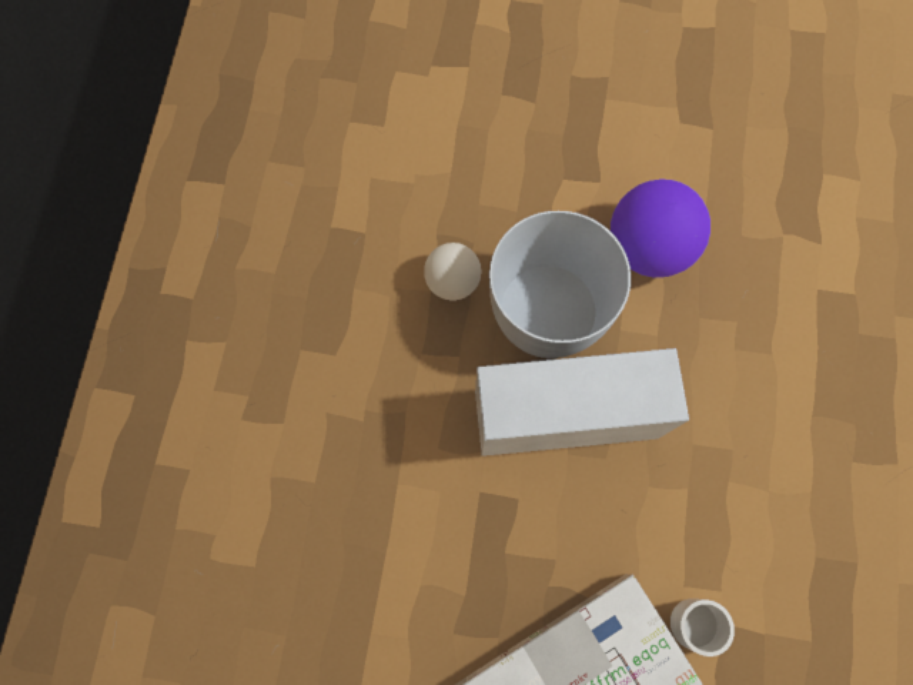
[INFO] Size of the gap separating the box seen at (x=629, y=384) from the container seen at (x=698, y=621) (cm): 10.3
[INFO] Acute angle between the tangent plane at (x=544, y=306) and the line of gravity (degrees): 90
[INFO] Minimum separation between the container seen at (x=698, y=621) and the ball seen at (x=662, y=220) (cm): 20.9
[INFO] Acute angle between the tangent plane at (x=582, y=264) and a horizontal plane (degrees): 77
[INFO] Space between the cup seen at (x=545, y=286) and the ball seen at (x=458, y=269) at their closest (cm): 1.2
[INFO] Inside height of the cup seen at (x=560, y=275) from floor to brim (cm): 7.0
